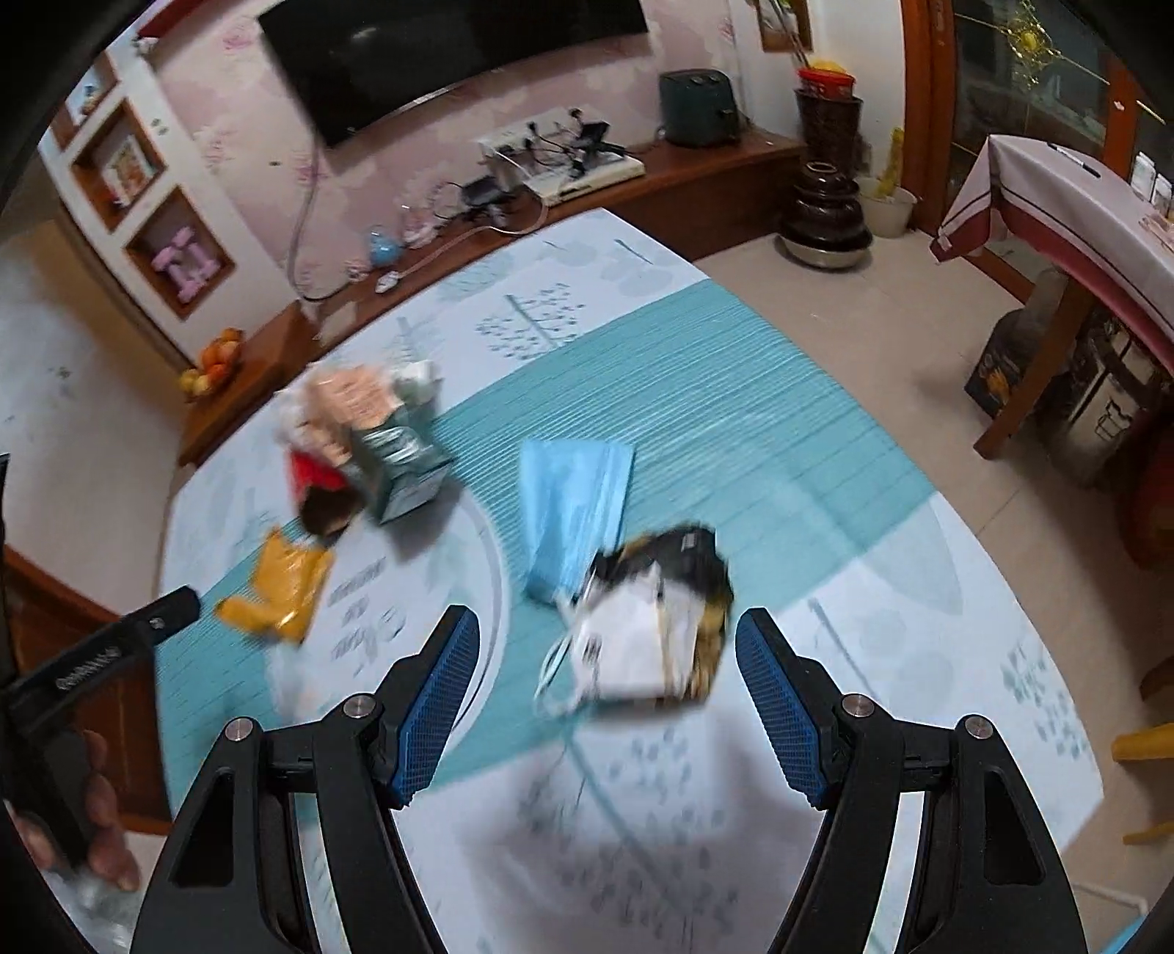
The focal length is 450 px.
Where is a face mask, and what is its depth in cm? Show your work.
Pixel: (573, 500)
Edge pixels: (521, 521), (622, 524)
Apparent size = √((622 - 521)² + (524 - 521)²) = 101 px
Physical size ≈ 5.2 cm
Depth = focal length × physical size / apparent size = 450 × 5.2 / 101 = 23.2 cm
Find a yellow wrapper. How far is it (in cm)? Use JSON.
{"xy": [283, 588], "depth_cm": 25.9}
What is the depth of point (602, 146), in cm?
113.7
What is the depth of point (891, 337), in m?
1.14
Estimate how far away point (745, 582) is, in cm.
21.8
